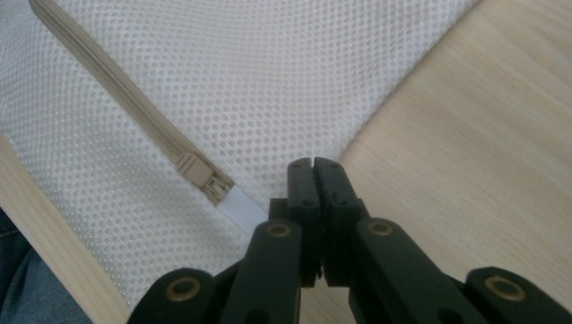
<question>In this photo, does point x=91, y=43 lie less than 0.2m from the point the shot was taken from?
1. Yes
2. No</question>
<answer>1</answer>
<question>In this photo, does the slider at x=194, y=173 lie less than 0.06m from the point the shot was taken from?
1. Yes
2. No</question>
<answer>2</answer>
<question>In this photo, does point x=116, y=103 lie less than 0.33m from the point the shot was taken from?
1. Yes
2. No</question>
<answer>1</answer>
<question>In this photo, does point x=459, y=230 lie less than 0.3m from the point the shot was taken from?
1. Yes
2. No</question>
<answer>1</answer>
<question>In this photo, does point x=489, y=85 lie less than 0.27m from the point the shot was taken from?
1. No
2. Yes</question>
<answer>2</answer>
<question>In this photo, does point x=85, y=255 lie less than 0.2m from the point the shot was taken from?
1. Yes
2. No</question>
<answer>1</answer>
